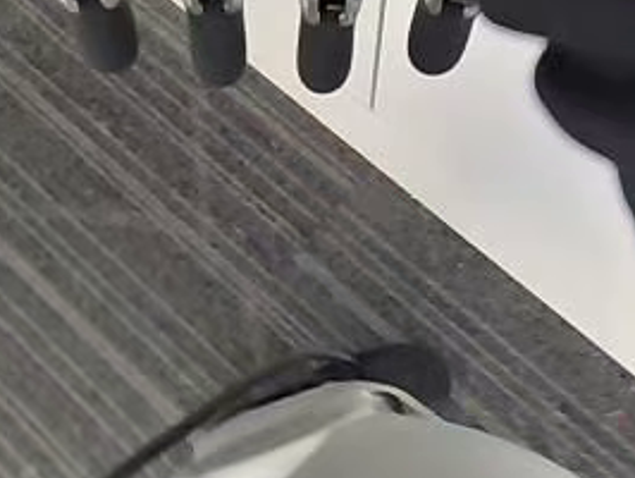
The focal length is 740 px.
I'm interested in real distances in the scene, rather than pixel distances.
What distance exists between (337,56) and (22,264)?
0.533 m

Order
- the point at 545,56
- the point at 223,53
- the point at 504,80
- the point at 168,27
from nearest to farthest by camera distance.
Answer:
the point at 545,56, the point at 223,53, the point at 504,80, the point at 168,27

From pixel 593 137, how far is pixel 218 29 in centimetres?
12.0

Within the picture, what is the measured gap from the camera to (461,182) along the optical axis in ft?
1.956

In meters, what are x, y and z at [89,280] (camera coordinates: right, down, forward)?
(-0.193, 0.035, 0.634)

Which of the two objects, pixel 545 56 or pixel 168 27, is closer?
pixel 545 56

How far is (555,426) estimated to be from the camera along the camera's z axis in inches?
22.85

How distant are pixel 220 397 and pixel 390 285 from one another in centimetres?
16.5

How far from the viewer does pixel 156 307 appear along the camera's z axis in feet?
2.052

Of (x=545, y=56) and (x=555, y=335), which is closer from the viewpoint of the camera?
(x=545, y=56)

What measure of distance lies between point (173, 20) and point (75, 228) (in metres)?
0.212

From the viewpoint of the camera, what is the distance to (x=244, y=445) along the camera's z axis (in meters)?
0.251

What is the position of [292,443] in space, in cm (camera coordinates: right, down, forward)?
(-0.8, 6.7, 24.6)

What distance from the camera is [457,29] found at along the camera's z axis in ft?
0.503

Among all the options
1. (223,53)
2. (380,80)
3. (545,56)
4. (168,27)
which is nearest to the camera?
(545,56)

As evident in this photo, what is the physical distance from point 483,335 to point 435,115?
18.9 centimetres

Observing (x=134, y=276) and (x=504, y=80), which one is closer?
(x=504, y=80)

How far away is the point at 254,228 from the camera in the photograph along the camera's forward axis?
0.636 metres

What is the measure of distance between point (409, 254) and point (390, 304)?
0.149 feet

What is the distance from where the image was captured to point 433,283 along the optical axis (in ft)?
2.016

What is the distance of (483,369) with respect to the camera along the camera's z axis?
0.595 metres

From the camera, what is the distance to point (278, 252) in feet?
2.068

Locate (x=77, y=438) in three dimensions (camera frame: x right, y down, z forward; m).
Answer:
(-0.192, 0.159, 0.603)
